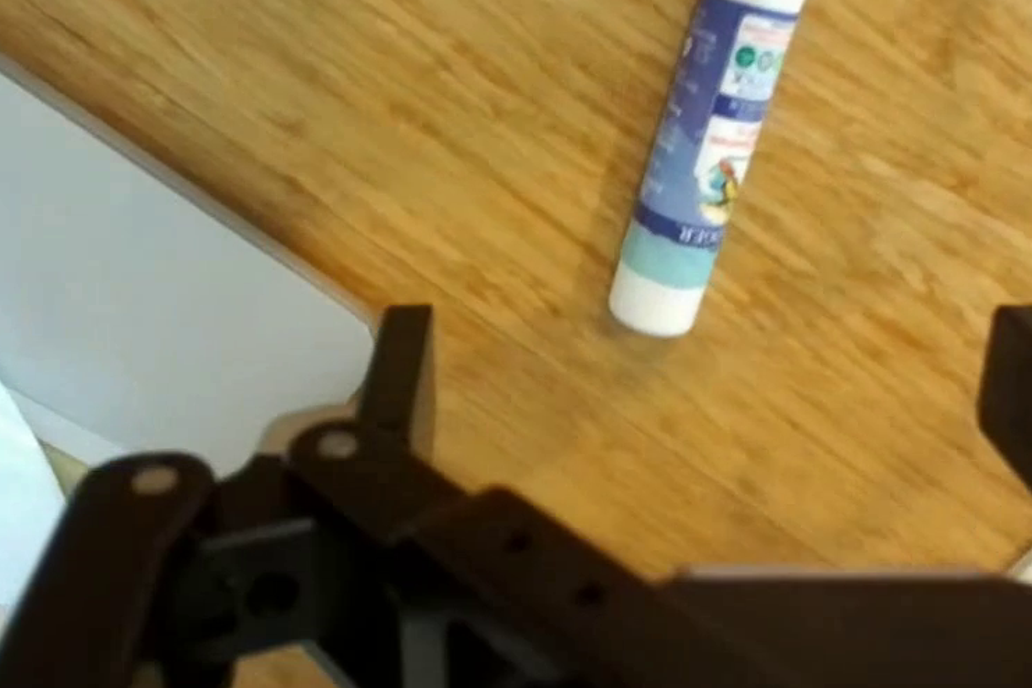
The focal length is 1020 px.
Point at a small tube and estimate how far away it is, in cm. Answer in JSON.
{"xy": [709, 130], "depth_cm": 25.0}
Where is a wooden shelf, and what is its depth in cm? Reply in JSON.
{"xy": [943, 46], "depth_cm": 24.7}
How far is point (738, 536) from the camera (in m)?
0.304
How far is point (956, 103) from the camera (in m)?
0.252
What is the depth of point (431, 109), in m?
0.273
